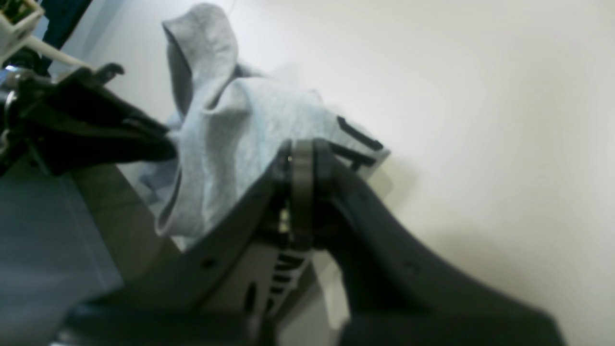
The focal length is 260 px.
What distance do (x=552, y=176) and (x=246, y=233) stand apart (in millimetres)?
175

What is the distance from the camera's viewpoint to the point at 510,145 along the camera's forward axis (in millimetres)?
160

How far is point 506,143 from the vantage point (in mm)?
161

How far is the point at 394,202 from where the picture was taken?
7.27 inches

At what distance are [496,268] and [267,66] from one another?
254 millimetres

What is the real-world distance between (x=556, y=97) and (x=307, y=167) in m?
0.166

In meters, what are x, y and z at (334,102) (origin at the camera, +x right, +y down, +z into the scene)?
(0.022, -0.061, 0.225)

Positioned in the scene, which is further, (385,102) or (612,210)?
(385,102)

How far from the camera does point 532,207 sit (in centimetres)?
14.9

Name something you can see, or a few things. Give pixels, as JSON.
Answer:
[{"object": "shirt", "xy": [239, 124]}]

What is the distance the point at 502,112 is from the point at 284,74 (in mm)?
183

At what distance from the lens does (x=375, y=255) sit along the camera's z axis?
0.205ft

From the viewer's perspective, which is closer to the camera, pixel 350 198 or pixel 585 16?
pixel 350 198

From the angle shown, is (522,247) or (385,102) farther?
(385,102)

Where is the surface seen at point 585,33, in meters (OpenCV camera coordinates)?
(0.167, -0.084, 0.154)

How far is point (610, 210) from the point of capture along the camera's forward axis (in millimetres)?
134

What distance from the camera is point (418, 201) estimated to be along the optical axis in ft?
0.582

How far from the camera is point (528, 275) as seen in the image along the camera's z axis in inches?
5.64
